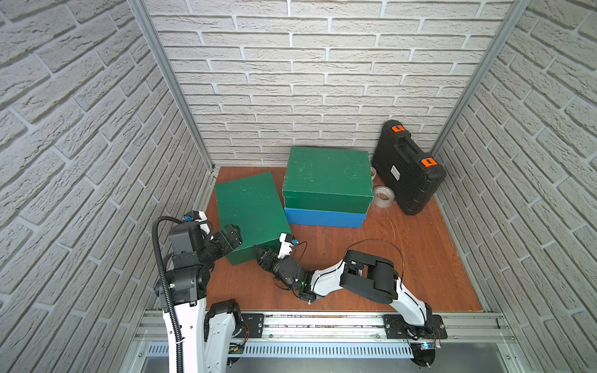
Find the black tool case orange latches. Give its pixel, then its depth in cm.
(395, 145), 99.3 cm
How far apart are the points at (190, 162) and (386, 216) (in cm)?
95.4
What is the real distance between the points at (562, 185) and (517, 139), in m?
0.196
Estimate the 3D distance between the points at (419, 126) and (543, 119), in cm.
48.0
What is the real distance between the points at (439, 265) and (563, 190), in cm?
45.7
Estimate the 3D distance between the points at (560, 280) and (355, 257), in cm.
56.0
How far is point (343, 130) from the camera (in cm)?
110.7
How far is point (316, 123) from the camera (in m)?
1.076
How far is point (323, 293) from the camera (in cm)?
67.2
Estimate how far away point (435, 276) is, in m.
0.874
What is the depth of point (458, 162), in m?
1.007
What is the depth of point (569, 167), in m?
0.573
